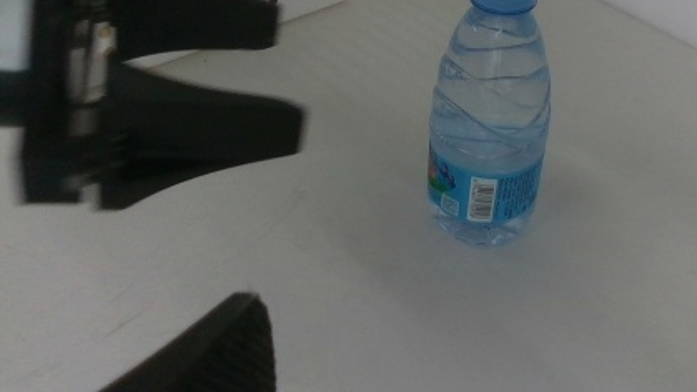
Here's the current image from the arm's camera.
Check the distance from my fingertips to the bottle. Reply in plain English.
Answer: My estimate: 254 millimetres.
